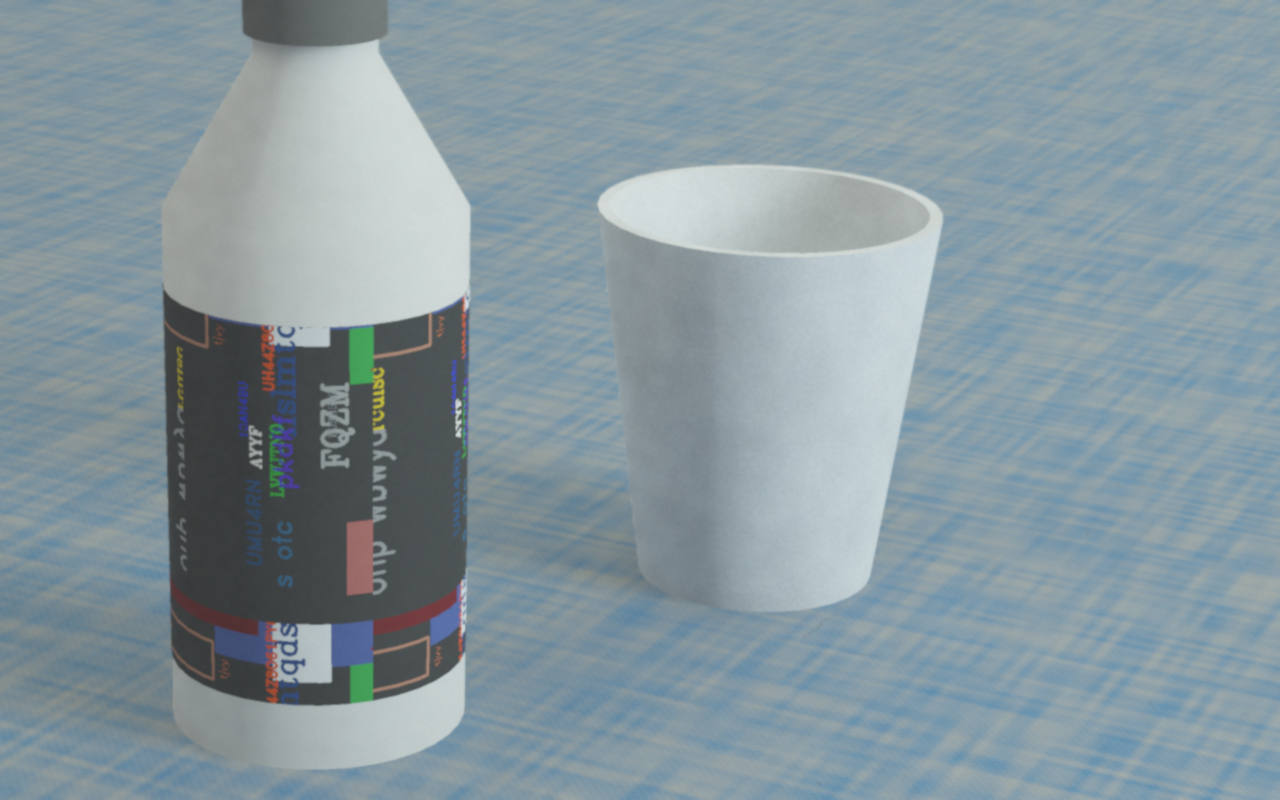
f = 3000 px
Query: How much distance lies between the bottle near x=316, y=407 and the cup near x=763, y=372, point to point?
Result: roughly 129 mm
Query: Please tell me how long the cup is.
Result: roughly 116 mm
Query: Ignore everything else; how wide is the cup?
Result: roughly 70 mm
